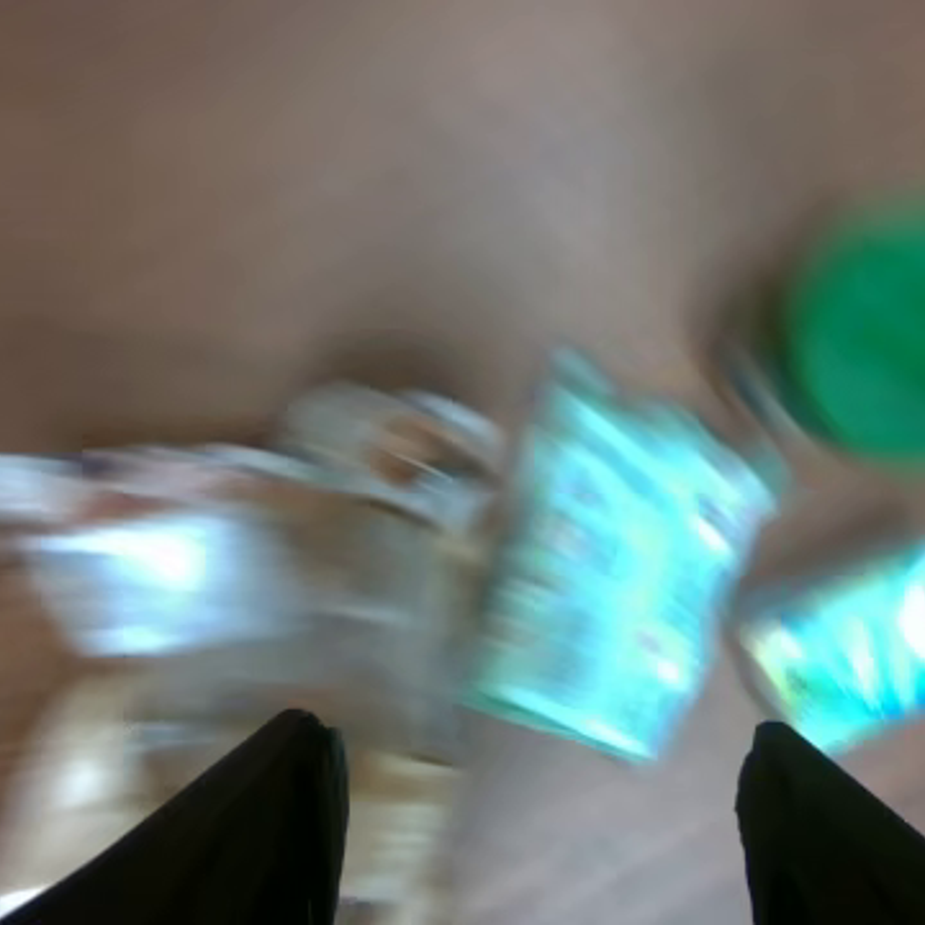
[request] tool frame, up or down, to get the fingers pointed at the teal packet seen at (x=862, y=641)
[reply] down
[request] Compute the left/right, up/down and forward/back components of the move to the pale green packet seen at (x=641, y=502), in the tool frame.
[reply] right 0.034 m, down 0.056 m, forward 0.164 m
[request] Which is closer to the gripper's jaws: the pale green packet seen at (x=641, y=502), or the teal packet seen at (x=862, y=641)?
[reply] pale green packet
